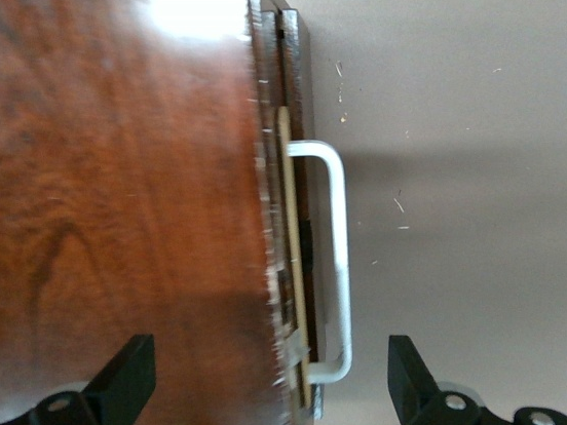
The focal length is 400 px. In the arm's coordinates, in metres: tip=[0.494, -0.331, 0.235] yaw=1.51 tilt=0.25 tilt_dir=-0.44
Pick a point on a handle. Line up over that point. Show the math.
Handle: at (340, 250)
Going straight down, the gripper lands at: (282, 297)
Offset right in the picture ≈ 0.029 m
Offset up in the picture ≈ -0.001 m
Picture right, in the arm's axes = (cos(yaw), sin(yaw)) = (cos(1.51), sin(1.51)) = (0.061, 0.998)
Picture up, in the arm's axes = (-sin(yaw), cos(yaw)) = (-0.998, 0.061)
Move = offset right × picture right + offset up × picture up = 0.029 × (0.061, 0.998) + (-0.001) × (-0.998, 0.061) = (0.003, 0.029) m
Goal = tip + move = (0.494, -0.331) + (0.003, 0.029) = (0.497, -0.302) m
Distance to move = √(0.003² + 0.029²) = 0.029 m
Lined up before the move (within 0.02 m)? 0.029 ≥ 0.02, so no
